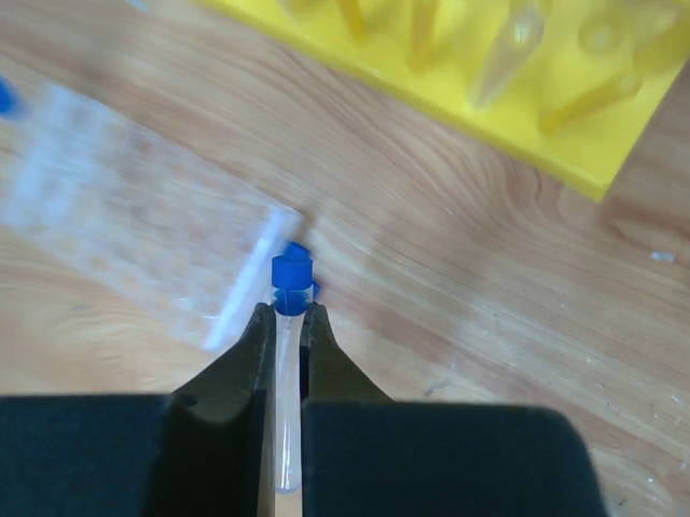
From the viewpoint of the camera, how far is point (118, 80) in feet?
0.794

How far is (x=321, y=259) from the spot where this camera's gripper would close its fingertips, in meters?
0.090

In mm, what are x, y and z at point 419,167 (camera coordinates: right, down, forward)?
(36, -44, 228)

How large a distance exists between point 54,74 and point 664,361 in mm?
344

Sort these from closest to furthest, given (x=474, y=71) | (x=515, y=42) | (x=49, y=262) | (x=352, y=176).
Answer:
(x=515, y=42) → (x=474, y=71) → (x=352, y=176) → (x=49, y=262)

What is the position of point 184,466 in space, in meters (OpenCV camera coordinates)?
(-0.014, 0.018, 0.040)

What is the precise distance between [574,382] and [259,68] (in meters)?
0.218

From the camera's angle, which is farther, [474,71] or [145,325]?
[145,325]

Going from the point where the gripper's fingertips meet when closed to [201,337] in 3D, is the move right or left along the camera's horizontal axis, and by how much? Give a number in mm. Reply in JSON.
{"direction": "left", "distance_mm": 62}

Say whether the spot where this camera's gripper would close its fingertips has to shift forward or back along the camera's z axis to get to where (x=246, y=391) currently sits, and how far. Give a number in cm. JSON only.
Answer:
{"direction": "back", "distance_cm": 7.0}

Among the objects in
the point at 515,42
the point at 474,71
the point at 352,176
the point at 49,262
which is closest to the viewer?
the point at 515,42

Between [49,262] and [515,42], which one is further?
[49,262]

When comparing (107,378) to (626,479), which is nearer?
(626,479)

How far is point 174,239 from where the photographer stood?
24.3 centimetres

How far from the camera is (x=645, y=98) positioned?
202 millimetres

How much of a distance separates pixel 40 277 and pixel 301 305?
7.97 inches

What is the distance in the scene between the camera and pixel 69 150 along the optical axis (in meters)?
0.247

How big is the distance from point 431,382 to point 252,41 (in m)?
0.195

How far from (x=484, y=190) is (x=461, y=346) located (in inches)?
3.01

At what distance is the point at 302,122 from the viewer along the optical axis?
9.16 inches

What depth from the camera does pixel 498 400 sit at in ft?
0.759

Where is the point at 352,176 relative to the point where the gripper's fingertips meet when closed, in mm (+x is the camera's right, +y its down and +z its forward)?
(19, -60, 83)

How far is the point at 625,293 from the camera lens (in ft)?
0.726

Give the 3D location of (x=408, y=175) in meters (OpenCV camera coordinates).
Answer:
(0.030, -0.041, 0.229)

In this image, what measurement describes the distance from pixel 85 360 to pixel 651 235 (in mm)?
299

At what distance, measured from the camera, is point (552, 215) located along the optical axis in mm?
222

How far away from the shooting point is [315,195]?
235 mm
